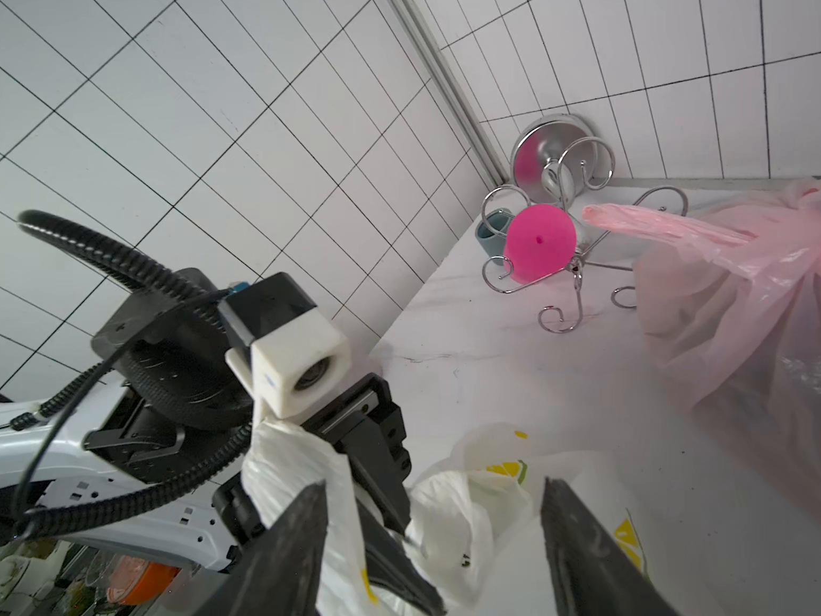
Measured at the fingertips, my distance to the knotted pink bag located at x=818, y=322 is 25.0 centimetres.
